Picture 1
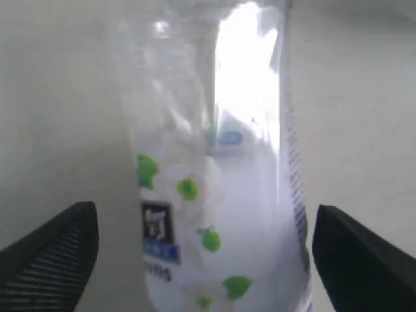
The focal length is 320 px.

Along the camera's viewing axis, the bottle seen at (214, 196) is 9.5 cm out.
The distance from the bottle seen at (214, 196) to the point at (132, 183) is 7.2 cm.
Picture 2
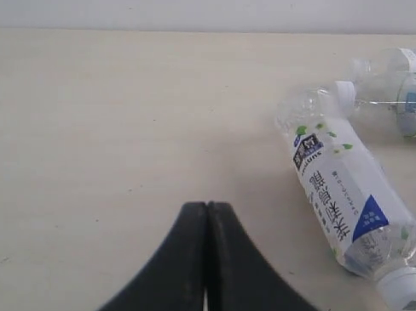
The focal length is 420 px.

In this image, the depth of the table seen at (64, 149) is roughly 41.4 cm.
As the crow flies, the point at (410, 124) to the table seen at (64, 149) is 35.9 cm.
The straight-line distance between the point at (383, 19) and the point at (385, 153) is 35.0 cm.
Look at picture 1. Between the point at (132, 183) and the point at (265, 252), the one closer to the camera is the point at (265, 252).
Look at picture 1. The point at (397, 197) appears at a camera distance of 16.7 cm.
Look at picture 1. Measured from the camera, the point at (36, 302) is 7.7 cm away.
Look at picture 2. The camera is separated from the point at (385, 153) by 44.4 cm.
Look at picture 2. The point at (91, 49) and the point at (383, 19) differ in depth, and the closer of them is the point at (91, 49).
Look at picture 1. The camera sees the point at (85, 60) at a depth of 14.6 cm.
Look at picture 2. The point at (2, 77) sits 51.1 cm from the camera.
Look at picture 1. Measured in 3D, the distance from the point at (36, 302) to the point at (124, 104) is 9.2 cm.
